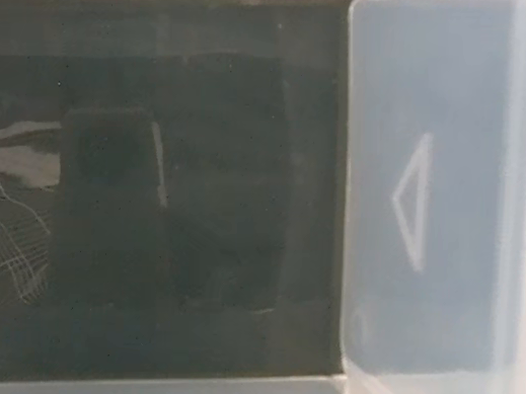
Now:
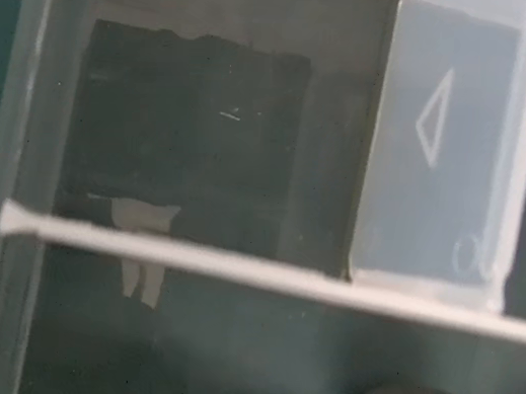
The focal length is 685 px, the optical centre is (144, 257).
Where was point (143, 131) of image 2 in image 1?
out of view
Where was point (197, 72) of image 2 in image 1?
out of view
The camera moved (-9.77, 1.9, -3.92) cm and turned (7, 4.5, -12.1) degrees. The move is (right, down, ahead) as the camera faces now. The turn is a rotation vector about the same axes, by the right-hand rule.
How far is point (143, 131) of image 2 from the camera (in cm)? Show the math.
Same point in image 1: out of view, so can't triangulate
Depth by eye ≈ 15.0 cm
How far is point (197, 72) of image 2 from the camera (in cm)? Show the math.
Same point in image 1: out of view, so can't triangulate
Depth by eye ≈ 15.0 cm
